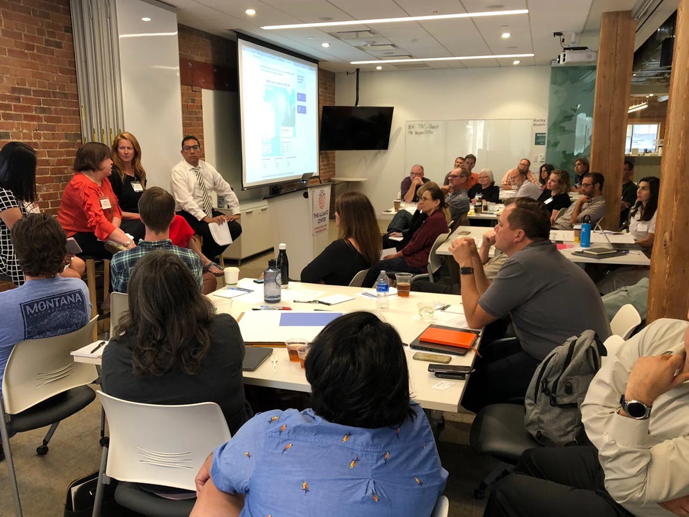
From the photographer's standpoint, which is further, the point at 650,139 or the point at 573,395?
the point at 650,139

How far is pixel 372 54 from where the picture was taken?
937 cm

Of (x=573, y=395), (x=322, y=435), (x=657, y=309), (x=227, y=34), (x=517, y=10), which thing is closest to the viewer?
(x=322, y=435)

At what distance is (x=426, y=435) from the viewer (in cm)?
131

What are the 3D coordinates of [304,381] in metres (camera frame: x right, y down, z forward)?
(-0.14, 0.44, 2.05)

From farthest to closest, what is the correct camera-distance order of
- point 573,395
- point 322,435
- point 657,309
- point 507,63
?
point 507,63
point 657,309
point 573,395
point 322,435

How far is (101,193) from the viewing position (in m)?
4.62

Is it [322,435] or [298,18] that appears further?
[298,18]

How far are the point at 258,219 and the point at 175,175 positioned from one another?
2.07 m

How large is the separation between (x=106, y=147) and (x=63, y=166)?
0.79m

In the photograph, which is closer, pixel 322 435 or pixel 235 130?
pixel 322 435

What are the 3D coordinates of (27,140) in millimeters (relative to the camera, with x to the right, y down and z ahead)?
(-2626, -980, 4781)

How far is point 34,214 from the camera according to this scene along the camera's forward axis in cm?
254

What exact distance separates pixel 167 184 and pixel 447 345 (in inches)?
179

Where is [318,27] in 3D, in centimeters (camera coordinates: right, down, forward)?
(-32, -279, 706)

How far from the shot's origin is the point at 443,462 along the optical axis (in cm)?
283

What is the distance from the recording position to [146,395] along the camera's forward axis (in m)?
1.79

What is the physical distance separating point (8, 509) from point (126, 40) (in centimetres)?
418

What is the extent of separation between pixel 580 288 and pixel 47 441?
269 centimetres

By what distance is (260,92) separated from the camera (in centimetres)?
797

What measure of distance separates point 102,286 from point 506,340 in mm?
4098

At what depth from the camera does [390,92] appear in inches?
458

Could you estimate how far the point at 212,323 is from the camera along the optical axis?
74.6 inches
